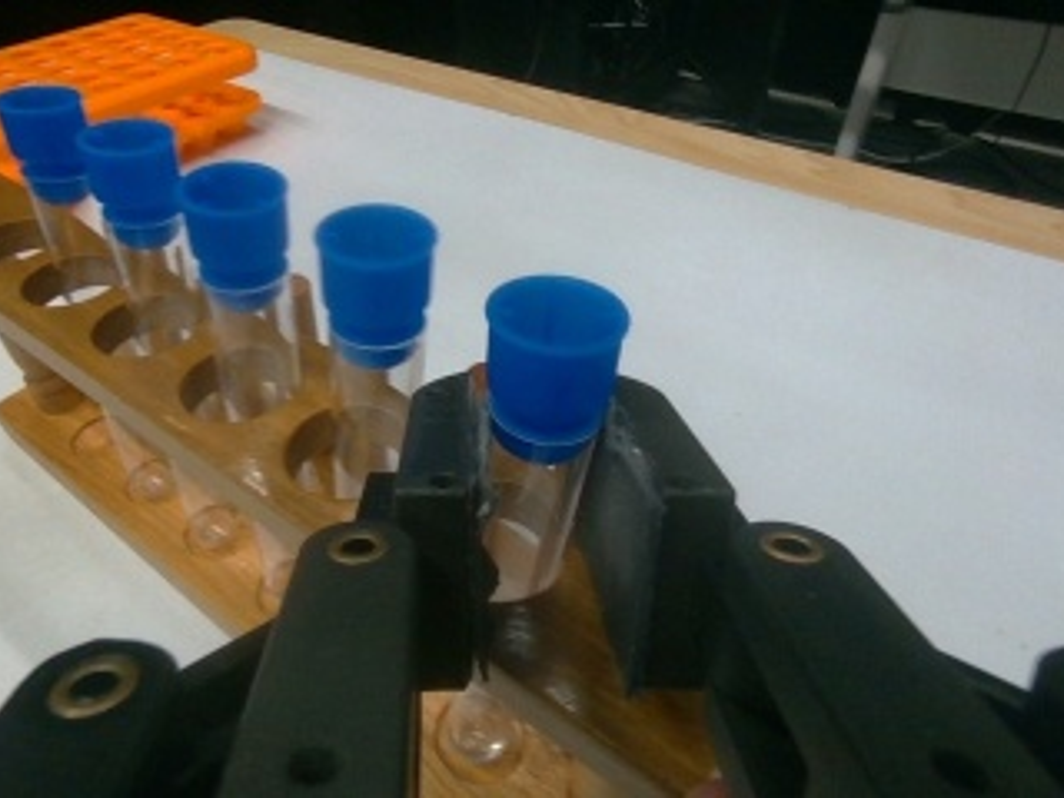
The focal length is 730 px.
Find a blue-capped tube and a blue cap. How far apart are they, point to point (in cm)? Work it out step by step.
Blue-capped tube: at (377, 241), depth ≈ 9.7 cm
Blue cap: at (556, 320), depth ≈ 7.7 cm
Offset across the image ≈ 2.5 cm
Depth offset = 9.7 - 7.7 = 2.0 cm
Total distance = √(offset across the image² + depth offset²) = √(2.5² + 2.0²) = 3.2 cm
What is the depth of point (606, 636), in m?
0.088
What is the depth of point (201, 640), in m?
0.191
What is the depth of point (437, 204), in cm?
36.2
